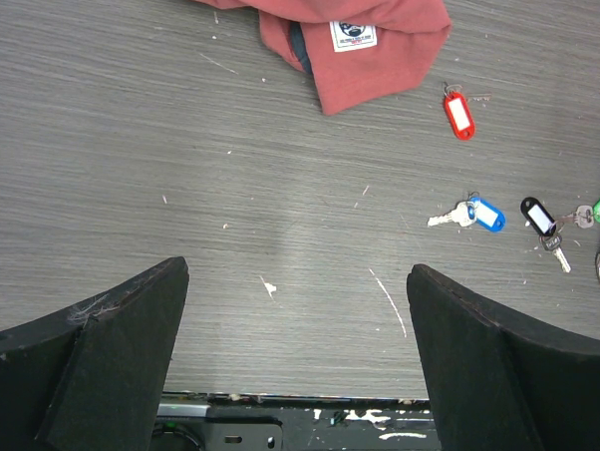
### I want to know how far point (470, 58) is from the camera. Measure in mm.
around 388 millimetres

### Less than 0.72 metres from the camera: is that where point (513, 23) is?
yes

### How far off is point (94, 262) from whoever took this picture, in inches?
around 13.0 inches

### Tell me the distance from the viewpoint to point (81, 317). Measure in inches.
around 3.4 inches

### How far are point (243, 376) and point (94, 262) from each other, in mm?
around 165 millimetres

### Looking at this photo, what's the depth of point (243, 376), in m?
around 0.356 metres

